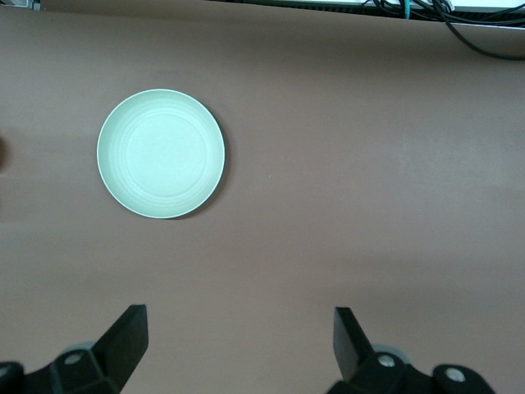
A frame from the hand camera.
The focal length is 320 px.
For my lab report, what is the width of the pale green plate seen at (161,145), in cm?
22.6cm
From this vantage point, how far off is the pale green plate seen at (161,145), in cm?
57.6cm
